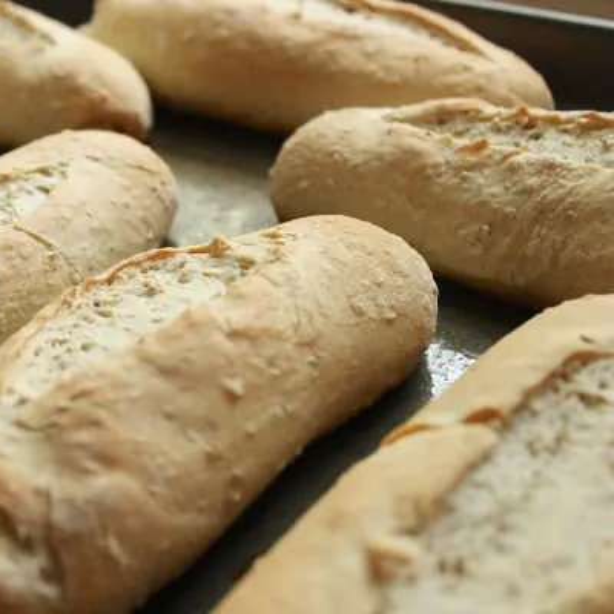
The spot at pixel 71,455 lies at a distance from the oval bread roll @ 468,189 of about 20.2 cm.
The spot at pixel 481,406 is at a depth of 47.9 cm.
The vector from the spot at pixel 514,459 to the spot at pixel 359,63 has a length of 25.7 cm.
The oval bread roll @ 468,189 sits 58.8 cm from the camera.
Relative to the camera, the spot at pixel 514,459 sits at a depth of 46.6 cm.
Seen from the camera, of the spot at pixel 71,455 and the spot at pixel 359,63 the further one is the spot at pixel 359,63.
